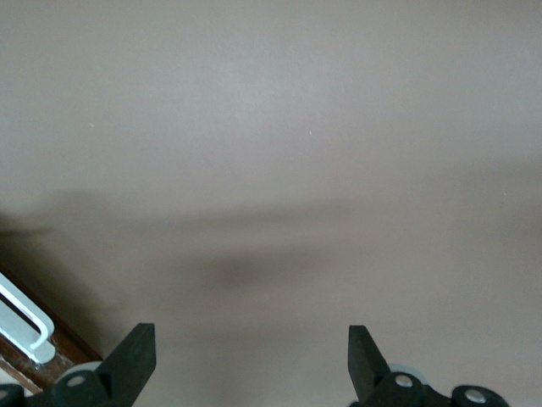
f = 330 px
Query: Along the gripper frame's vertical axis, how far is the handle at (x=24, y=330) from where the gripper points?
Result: Down by 12.8 centimeters
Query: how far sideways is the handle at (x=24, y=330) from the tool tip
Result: Left by 28.2 centimeters
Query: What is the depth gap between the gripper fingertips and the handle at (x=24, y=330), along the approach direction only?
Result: About 20.8 centimeters
